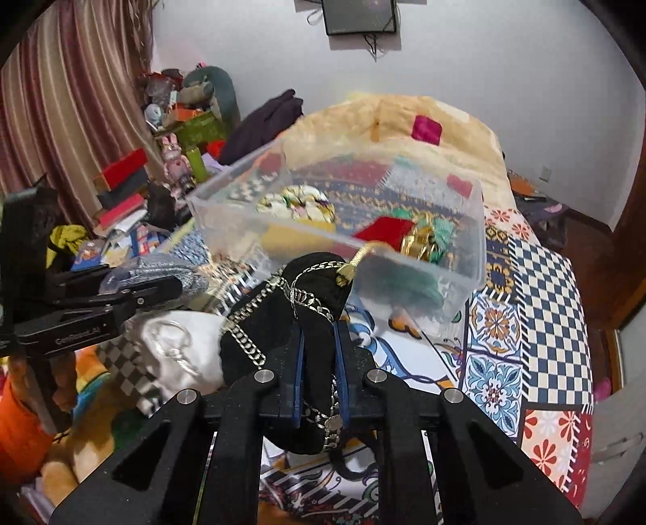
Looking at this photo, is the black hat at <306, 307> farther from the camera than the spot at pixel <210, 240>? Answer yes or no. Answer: No.
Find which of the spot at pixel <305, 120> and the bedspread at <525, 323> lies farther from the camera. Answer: My answer is the spot at pixel <305, 120>.
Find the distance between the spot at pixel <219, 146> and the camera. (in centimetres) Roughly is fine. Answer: Somewhere near 108 cm.
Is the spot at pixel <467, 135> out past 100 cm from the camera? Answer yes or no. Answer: No.
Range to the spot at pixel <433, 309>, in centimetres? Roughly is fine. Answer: I'd estimate 16 cm.
